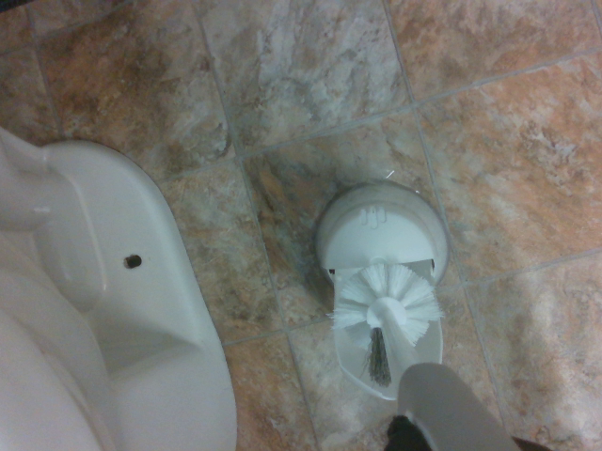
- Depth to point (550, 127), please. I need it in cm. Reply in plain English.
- Approximately 59.3 cm.
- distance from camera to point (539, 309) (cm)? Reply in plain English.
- Depth: 59.8 cm.
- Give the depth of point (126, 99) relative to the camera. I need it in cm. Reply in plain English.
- Estimated at 65.9 cm.
